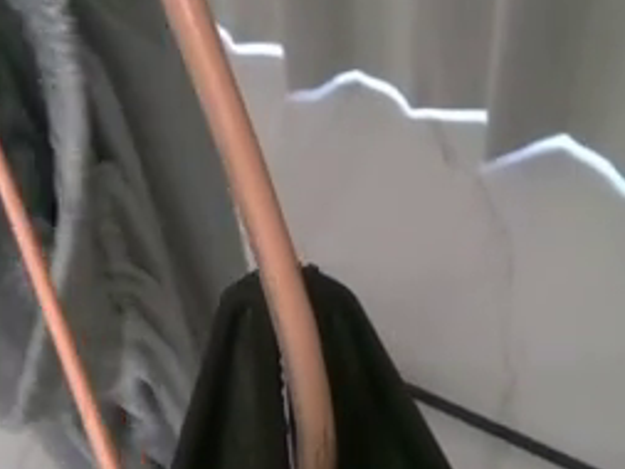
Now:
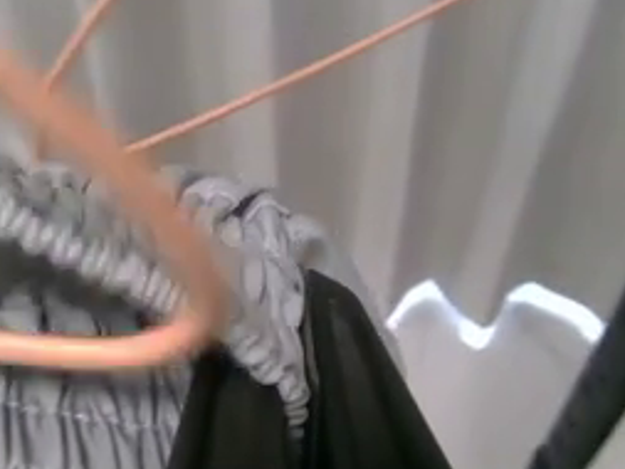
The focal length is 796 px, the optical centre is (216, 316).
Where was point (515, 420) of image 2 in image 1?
out of view
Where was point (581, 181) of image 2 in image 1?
out of view
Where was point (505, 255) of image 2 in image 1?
out of view
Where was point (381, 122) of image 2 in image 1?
out of view
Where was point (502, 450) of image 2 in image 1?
out of view
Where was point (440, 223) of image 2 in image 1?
out of view
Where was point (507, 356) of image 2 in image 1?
out of view
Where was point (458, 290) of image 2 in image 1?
out of view
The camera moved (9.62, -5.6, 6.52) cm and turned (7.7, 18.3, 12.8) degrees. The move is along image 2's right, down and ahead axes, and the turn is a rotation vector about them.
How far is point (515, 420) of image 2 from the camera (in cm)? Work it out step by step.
Same point in image 1: out of view, so can't triangulate
Depth by eye ≈ 116.9 cm
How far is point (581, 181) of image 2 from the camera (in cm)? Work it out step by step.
Same point in image 1: out of view, so can't triangulate
Depth by eye ≈ 109.3 cm
